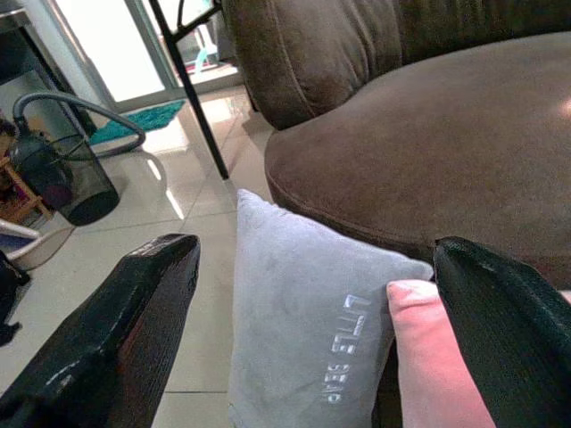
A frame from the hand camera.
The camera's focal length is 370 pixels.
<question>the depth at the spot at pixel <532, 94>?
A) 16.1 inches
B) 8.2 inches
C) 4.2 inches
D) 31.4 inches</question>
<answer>A) 16.1 inches</answer>
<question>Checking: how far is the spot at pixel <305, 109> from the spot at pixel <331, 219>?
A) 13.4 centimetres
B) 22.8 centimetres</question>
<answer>B) 22.8 centimetres</answer>
